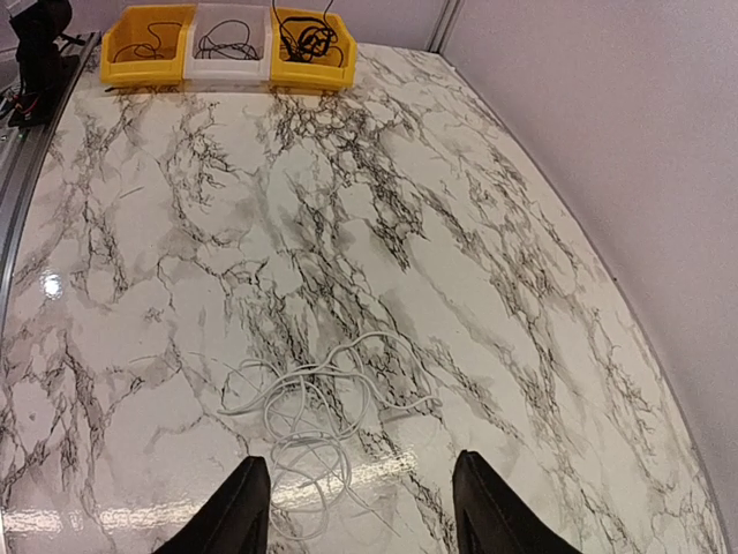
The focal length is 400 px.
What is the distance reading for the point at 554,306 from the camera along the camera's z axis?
16.50 inches

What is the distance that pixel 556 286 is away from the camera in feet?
1.438

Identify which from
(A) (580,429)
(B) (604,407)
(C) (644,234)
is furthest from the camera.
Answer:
(C) (644,234)

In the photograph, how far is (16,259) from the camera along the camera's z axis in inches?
11.02

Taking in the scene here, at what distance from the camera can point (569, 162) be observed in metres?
0.561

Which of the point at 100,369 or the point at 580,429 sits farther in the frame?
the point at 580,429

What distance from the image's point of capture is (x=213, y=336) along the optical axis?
0.301 meters

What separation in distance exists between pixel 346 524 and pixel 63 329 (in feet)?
0.882

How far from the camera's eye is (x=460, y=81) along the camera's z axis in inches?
28.27

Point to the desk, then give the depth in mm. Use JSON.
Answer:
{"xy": [173, 231], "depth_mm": 347}

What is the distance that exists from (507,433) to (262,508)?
285 mm

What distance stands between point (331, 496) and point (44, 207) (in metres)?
0.388

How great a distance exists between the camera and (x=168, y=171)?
388 millimetres

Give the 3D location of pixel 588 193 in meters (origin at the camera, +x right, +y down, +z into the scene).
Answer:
(0.352, -0.124, 0.535)

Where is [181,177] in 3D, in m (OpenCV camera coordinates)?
(-0.190, -0.103, 0.387)

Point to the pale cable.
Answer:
(307, 402)

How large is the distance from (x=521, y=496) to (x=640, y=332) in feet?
1.002

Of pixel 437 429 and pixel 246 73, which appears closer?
pixel 437 429

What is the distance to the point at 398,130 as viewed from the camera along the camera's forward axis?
53.7 centimetres
